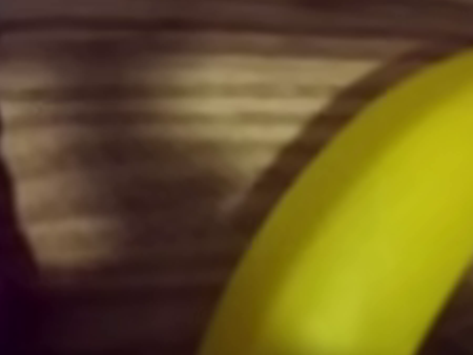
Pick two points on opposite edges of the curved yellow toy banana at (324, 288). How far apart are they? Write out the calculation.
Actual size ~ 3.0 cm
Edge pixels: (247, 252), (426, 336)
Size in pixels = sqrt((426 - 247)**2 + (336 - 252)**2) = 198 px
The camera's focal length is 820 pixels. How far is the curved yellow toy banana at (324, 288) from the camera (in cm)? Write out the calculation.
Depth = focal length * actual size / size in pixels = 820 * 3.0 / 198 = 12.4 cm
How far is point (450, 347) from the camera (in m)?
0.150
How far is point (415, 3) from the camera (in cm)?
14.0
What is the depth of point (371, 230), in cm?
11.4
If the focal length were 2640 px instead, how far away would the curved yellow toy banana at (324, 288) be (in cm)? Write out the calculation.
Depth = focal length * actual size / size in pixels = 2640 * 3.0 / 198 = 40.0 cm
